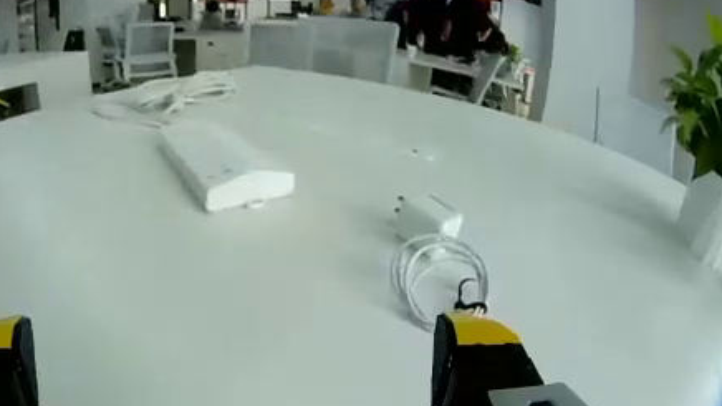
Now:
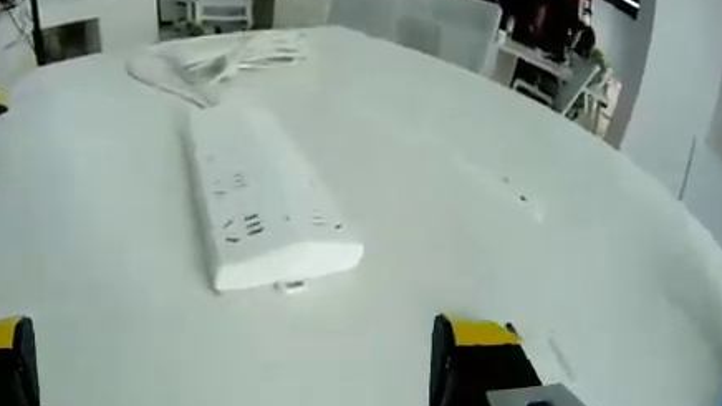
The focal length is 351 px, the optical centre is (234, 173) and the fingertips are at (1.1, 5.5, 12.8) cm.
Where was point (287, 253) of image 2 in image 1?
[250, 178]
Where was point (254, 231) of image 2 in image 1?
[226, 171]
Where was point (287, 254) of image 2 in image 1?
[250, 179]
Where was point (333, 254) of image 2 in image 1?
[278, 181]
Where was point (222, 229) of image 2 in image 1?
[204, 174]
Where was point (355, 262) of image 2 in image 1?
[292, 187]
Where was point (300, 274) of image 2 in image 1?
[260, 195]
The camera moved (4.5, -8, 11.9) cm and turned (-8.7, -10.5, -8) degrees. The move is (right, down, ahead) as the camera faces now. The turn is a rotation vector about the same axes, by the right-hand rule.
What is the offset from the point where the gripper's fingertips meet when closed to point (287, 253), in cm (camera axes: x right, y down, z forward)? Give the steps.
In image 1: (250, 178)
Lens distortion: small
Corrected for the turn = (250, 178) rotated by (8.7, 10.5, 8) degrees = (319, 131)
Shift in y = 131 − 253 = -122 px
Pixels from centre = 131 − 173 = -42 px
Depth = (focal length × move down − pixels from centre × move ahead) / shift = (351 × (-8) − (-42) × 11.9) / (-122) = (-2808 − (-499.8)) / (-122) = -2308.2 / (-122) = 18.9 cm
Right of the camera = (x − centre x) × depth / focal length = (287 − 234) × 18.9 / 351 = 2.9 cm
Down from the camera = (y − centre y) × depth / focal length = (253 − 173) × 18.9 / 351 = 4.3 cm
From the fingertips = (right, down, depth) − fingertips = (2.9, 4.3, 18.9) − (1.1, 5.5, 12.8) = (1.8, -1.2, 6.1) cm
Between the fingers? no
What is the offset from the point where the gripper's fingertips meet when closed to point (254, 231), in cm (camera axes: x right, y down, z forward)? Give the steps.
In image 1: (226, 171)
Lens distortion: small
Corrected for the turn = (226, 171) rotated by (8.7, 10.5, 8) degrees = (295, 120)
Shift in y = 120 − 231 = -111 px
Pixels from centre = 120 − 173 = -53 px
Depth = (focal length × move down − pixels from centre × move ahead) / shift = (351 × (-8) − (-53) × 11.9) / (-111) = (-2808 − (-630.7)) / (-111) = -2177.3 / (-111) = 19.6 cm
Right of the camera = (x − centre x) × depth / focal length = (254 − 234) × 19.6 / 351 = 1.1 cm
Down from the camera = (y − centre y) × depth / focal length = (231 − 173) × 19.6 / 351 = 3.2 cm
From the fingertips = (right, down, depth) − fingertips = (1.1, 3.2, 19.6) − (1.1, 5.5, 12.8) = (0.0, -2.3, 6.8) cm
Between the fingers? no
